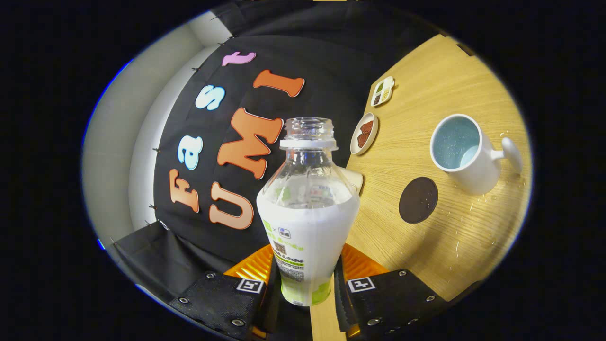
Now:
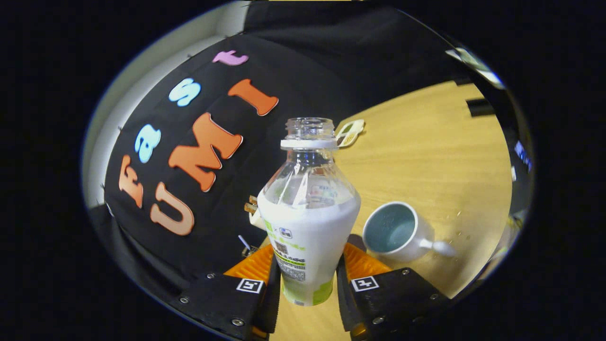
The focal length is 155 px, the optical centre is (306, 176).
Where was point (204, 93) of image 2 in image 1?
[230, 92]
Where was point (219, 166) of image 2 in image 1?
[268, 151]
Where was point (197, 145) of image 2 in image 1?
[241, 138]
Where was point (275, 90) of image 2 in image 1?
[297, 72]
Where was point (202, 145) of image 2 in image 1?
[246, 137]
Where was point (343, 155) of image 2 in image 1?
[384, 110]
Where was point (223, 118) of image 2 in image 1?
[257, 108]
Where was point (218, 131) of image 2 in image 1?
[257, 120]
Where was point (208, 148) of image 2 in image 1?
[252, 137]
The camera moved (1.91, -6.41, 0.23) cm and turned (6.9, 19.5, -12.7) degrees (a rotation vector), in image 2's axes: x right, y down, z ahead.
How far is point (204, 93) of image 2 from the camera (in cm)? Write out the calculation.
Same point in image 1: (230, 92)
Lens distortion: too large to triangulate
Depth by eye ≈ 58.9 cm
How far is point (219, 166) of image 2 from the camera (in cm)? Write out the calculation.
Same point in image 1: (268, 151)
Lens distortion: too large to triangulate
Depth by eye ≈ 62.7 cm
